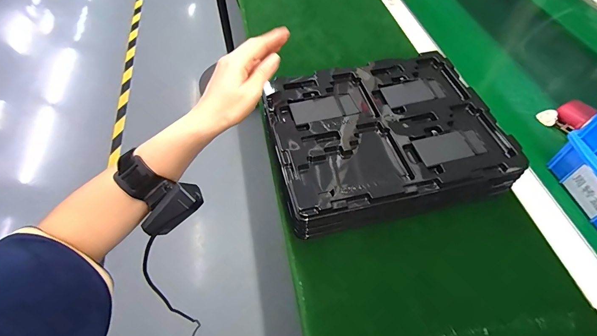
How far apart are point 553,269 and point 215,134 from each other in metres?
0.404

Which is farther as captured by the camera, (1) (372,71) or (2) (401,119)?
(1) (372,71)

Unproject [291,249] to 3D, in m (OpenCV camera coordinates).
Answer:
(-0.008, 0.094, 0.375)

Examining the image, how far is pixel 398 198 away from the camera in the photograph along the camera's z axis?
348 mm

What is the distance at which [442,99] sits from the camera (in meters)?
0.430

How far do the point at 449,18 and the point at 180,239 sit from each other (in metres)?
0.982

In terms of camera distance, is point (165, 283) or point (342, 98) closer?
point (342, 98)

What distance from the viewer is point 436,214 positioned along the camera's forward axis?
15.61 inches

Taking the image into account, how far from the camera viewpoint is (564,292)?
0.348m

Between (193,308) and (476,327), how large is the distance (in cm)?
88.4

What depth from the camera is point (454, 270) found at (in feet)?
1.183

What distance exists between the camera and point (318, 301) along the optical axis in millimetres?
344

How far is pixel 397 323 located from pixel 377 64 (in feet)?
1.110

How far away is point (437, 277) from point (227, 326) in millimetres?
817

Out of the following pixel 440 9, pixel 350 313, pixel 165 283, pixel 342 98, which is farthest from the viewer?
pixel 165 283

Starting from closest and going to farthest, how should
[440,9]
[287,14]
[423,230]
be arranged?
1. [423,230]
2. [287,14]
3. [440,9]

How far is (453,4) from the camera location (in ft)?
2.641

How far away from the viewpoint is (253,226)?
3.544 feet

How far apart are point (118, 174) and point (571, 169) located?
536 mm

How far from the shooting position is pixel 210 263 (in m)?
1.048

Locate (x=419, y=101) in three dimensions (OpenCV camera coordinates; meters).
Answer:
(0.158, -0.087, 0.427)

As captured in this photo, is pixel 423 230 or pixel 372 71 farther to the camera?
pixel 372 71

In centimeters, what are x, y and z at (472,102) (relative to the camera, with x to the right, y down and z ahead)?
(22.9, -8.6, 42.7)
